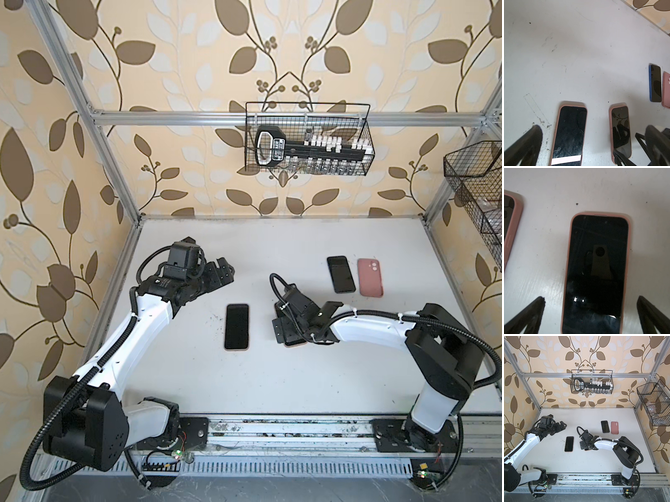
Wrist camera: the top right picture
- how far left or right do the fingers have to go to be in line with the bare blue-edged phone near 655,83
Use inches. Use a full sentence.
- To be in line with the bare blue-edged phone near 655,83, the fingertips should slide 10.5 inches right.
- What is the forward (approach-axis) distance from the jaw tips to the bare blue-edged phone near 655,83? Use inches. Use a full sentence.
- Depth-wise, along the approach, the bare blue-edged phone near 655,83 lies in front of the fingers by 12.5 inches.
